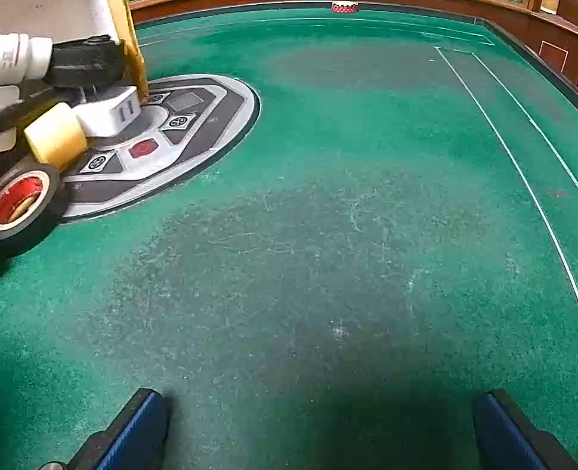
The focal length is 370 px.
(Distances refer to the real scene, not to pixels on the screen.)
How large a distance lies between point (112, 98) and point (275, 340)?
0.190 m

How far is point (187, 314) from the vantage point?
0.446 ft

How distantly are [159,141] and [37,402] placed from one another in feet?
0.564

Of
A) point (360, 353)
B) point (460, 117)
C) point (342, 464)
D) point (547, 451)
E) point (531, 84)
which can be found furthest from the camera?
point (531, 84)

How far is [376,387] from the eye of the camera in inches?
4.32

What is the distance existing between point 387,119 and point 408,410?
0.606 feet

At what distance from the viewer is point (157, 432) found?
0.097 meters

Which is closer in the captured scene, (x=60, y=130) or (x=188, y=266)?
(x=188, y=266)

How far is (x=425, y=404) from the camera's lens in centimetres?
10.4

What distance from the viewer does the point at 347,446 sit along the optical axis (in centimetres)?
9.7

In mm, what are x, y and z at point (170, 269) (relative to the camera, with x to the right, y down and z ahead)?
(-51, 14, 152)

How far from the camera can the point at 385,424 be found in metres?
0.101

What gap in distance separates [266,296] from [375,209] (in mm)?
67

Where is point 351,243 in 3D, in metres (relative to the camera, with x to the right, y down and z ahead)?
(0.027, 0.003, 0.155)

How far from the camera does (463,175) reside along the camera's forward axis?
18.5cm

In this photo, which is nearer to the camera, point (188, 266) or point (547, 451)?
point (547, 451)

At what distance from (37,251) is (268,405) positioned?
15.5cm

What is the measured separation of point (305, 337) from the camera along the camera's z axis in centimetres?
12.5

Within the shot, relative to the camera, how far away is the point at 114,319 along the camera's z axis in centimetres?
13.6

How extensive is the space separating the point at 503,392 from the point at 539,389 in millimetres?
27

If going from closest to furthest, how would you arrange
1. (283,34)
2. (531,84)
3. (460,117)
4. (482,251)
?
(482,251), (460,117), (531,84), (283,34)

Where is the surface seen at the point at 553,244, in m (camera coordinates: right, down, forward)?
(0.130, 0.000, 0.147)

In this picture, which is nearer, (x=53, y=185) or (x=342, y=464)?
(x=342, y=464)
